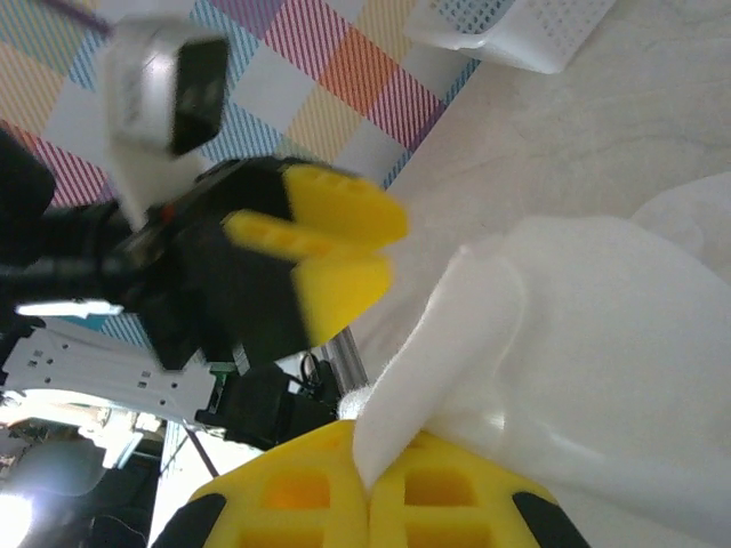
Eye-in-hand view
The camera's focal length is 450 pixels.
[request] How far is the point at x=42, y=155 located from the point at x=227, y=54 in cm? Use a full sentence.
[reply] The point at x=42, y=155 and the point at x=227, y=54 sit about 53.4 cm from each other.
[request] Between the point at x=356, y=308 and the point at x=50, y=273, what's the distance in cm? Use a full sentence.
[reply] A string stretched from the point at x=356, y=308 to the point at x=50, y=273 would measure 14.7 cm.
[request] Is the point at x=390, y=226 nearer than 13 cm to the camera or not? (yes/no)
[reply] no
